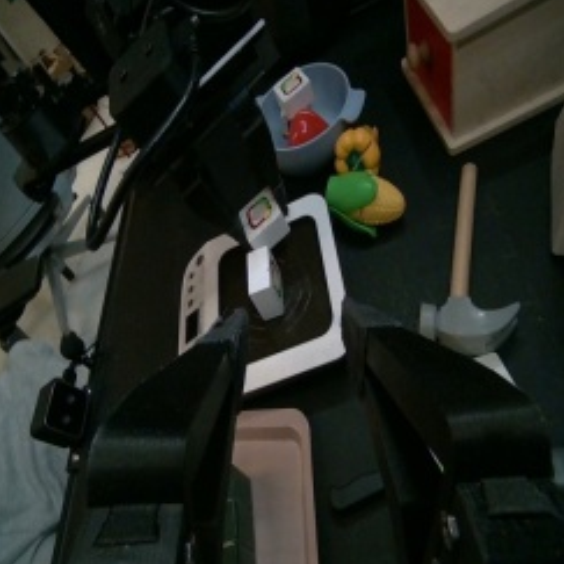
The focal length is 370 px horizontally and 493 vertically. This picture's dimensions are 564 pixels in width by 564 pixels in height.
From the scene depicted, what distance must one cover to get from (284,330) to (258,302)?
3.1 centimetres

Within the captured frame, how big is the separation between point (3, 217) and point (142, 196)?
1090 millimetres

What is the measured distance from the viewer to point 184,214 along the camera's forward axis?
1.694 feet

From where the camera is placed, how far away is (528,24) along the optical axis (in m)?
0.322

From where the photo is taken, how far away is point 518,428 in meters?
0.073

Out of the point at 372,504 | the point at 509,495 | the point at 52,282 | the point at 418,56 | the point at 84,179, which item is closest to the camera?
the point at 509,495

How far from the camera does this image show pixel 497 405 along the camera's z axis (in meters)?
0.078

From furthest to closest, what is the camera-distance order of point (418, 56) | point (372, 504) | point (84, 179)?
point (84, 179) → point (418, 56) → point (372, 504)

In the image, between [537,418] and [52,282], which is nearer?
[537,418]

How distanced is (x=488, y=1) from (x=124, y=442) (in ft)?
1.242

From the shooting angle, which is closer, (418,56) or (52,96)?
(418,56)

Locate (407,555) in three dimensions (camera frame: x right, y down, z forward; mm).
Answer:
(36, 58, 104)

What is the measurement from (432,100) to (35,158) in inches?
27.40

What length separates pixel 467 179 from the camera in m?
0.353

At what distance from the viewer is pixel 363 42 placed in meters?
0.548

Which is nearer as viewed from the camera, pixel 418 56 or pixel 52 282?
pixel 418 56

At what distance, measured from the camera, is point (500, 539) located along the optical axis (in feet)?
0.219

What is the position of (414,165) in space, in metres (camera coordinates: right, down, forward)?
(0.147, -0.096, 0.403)

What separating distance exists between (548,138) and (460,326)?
19.7 cm

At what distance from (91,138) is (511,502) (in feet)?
2.604

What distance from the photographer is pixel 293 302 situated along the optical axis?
34.6 cm

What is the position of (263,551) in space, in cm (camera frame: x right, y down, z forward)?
(-1.5, 16.0, 28.9)

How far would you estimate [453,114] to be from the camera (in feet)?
1.215
